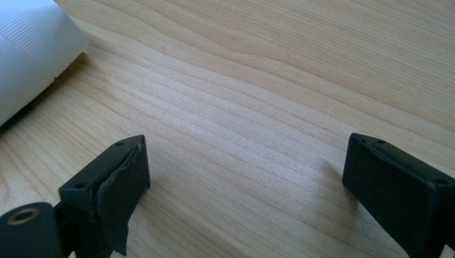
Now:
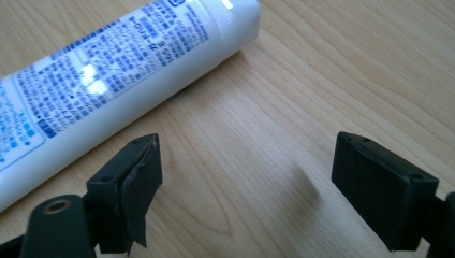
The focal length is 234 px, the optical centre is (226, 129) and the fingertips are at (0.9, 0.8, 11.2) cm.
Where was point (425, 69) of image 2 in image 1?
[285, 25]
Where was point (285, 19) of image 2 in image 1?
[138, 17]
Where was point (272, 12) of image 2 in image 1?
[124, 14]
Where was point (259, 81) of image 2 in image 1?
[110, 83]
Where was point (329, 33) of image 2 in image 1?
[185, 18]
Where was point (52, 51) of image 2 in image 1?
out of view
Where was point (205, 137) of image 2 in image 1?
[48, 157]
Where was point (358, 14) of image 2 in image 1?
out of view
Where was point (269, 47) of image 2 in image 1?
[122, 48]
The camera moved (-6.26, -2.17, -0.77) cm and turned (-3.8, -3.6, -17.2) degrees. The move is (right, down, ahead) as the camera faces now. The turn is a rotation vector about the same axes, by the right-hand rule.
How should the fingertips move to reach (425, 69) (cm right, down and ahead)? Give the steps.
In image 1: (285, 25)
Lens distortion: small
Corrected for the turn = (285, 25) rotated by (3.8, 3.6, 17.2) degrees = (335, 29)
Disparity in x = 335 − 425 = -90 px
Pixels from centre = 335 − 226 = 109 px
Depth = (focal length × move right − pixels from centre × move ahead) / disparity = (234 × (-6.26) − 109 × (-0.77)) / (-90) = (-1464.84 − (-83.93)) / (-90) = -1380.91 / (-90) = 15.3 cm
Right of the camera ≈ 13.2 cm
Down from the camera ≈ -4.0 cm
Offset = (right, down, depth) − fingertips = (13.2, -4.0, 15.3) − (0.9, 0.8, 11.2) = (12.3, -4.8, 4.1) cm
Between the fingers? no
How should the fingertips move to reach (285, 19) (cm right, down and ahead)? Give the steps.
In image 1: (138, 17)
Lens distortion: small
Corrected for the turn = (138, 17) rotated by (3.8, 3.6, 17.2) degrees = (191, -20)
Disparity in x = 191 − 285 = -94 px
Pixels from centre = 191 − 226 = -35 px
Depth = (focal length × move right − pixels from centre × move ahead) / disparity = (234 × (-6.26) − (-35) × (-0.77)) / (-94) = (-1464.84 − 26.95) / (-94) = -1491.79 / (-94) = 15.9 cm
Right of the camera = (x − centre x) × depth / focal length = (285 − 226) × 15.9 / 234 = 4.0 cm
Down from the camera = (y − centre y) × depth / focal length = (19 − 129) × 15.9 / 234 = -7.5 cm
Offset = (right, down, depth) − fingertips = (4.0, -7.5, 15.9) − (0.9, 0.8, 11.2) = (3.1, -8.3, 4.7) cm
Between the fingers? no
